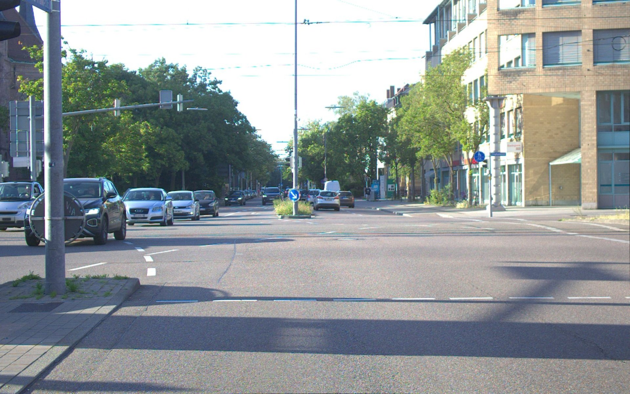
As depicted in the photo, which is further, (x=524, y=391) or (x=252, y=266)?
(x=252, y=266)

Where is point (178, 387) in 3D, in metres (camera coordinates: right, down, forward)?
(-0.97, 1.40, 8.10)

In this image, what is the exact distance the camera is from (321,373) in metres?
8.64

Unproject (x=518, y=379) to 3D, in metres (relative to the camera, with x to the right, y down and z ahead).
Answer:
(1.54, 1.39, 8.42)

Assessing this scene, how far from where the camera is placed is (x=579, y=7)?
213ft

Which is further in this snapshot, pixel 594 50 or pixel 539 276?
pixel 594 50

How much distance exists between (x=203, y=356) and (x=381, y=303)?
4.21 meters

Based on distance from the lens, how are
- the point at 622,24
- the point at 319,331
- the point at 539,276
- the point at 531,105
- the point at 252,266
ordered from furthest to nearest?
1. the point at 531,105
2. the point at 622,24
3. the point at 252,266
4. the point at 539,276
5. the point at 319,331

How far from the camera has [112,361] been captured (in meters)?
9.18

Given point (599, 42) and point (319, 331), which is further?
point (599, 42)

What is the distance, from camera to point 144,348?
390 inches

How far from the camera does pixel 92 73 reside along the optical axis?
77596 millimetres

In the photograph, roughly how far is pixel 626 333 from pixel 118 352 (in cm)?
483

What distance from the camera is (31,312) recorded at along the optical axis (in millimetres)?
12496

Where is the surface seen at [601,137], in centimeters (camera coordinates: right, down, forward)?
(1658, -319, 6461)

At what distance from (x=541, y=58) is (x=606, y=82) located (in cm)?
404

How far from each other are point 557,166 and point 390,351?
6848 cm

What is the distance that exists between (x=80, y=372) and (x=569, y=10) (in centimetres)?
5996

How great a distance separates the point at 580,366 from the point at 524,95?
72.1 m

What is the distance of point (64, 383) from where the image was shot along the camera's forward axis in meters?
8.34

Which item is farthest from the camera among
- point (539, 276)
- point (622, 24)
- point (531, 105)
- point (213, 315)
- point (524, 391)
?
point (531, 105)

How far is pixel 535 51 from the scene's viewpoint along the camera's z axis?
6628 cm

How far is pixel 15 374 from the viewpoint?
8594 millimetres
